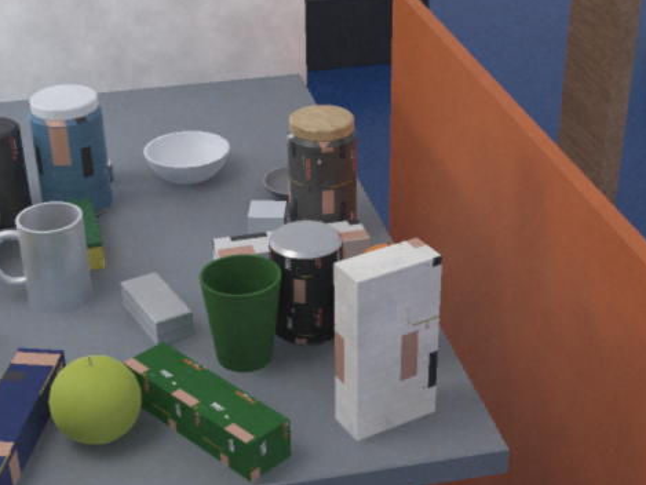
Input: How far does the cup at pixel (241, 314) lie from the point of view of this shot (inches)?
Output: 43.6 in
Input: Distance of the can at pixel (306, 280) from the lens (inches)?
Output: 45.2 in
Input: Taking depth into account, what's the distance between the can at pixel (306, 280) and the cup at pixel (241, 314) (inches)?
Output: 3.1 in
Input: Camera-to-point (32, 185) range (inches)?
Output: 59.9 in
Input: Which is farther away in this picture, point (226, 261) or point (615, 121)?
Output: point (615, 121)
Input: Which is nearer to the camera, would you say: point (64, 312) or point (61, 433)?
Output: point (61, 433)
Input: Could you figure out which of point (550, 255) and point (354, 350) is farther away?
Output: point (550, 255)
